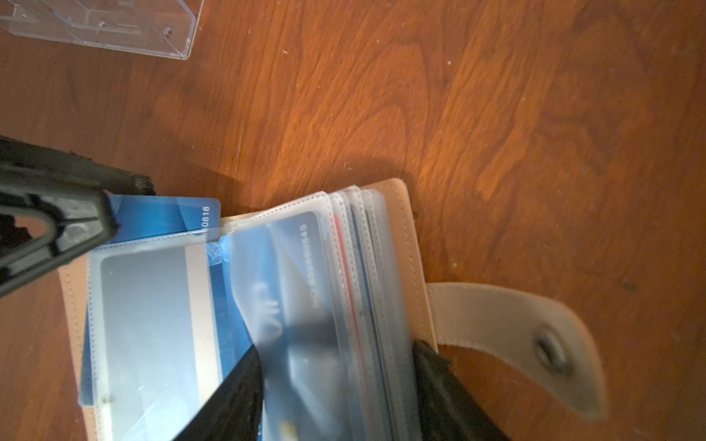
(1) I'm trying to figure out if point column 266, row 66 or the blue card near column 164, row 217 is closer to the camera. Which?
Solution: the blue card near column 164, row 217
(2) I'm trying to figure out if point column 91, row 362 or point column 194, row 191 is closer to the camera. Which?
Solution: point column 91, row 362
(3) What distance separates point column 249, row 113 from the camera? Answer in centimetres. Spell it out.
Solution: thirteen centimetres
